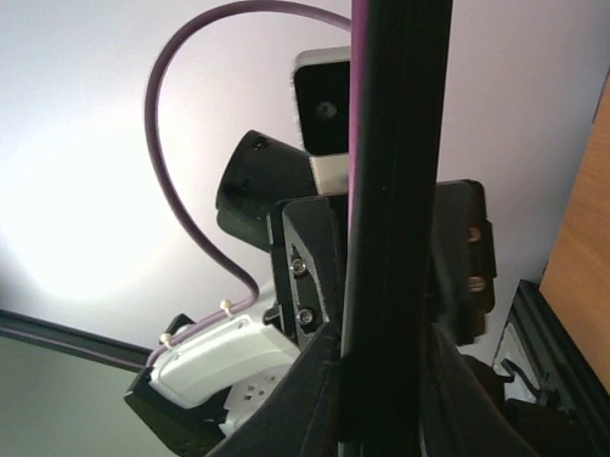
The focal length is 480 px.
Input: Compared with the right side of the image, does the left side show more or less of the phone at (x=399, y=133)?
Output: Less
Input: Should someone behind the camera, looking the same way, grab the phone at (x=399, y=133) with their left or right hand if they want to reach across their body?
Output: Left
